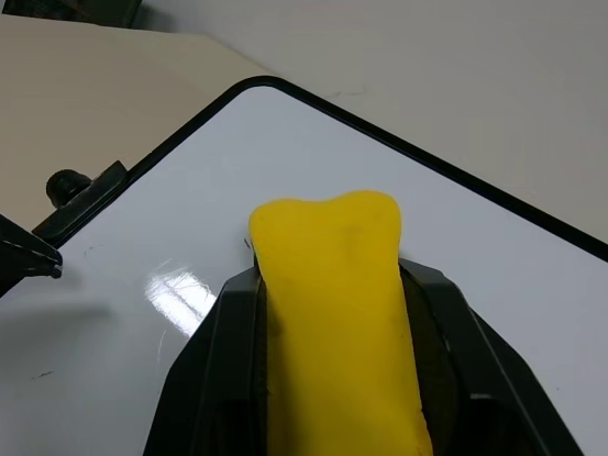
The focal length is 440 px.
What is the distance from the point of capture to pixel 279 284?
9.4 centimetres

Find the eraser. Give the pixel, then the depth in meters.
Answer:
[340,306], 0.091 meters

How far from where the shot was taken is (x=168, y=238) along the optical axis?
0.120 m

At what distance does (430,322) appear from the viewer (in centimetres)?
7.8

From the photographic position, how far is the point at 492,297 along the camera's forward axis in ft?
0.340

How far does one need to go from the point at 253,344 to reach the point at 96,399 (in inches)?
2.04

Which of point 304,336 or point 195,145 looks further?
point 195,145

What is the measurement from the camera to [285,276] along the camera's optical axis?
95 millimetres

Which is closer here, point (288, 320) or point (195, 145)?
point (288, 320)

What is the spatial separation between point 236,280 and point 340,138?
0.193ft

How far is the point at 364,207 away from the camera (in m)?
0.105

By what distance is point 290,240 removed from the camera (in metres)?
0.100

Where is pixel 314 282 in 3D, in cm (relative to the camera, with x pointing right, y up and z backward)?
(0.2, -1.2, -9.4)

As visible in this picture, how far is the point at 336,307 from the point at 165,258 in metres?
0.052

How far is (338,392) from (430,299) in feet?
0.081

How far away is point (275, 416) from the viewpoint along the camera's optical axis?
8.0cm

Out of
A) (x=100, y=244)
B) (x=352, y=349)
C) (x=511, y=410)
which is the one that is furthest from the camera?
(x=100, y=244)

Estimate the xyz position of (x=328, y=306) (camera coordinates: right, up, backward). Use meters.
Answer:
(0.005, -0.016, -0.091)
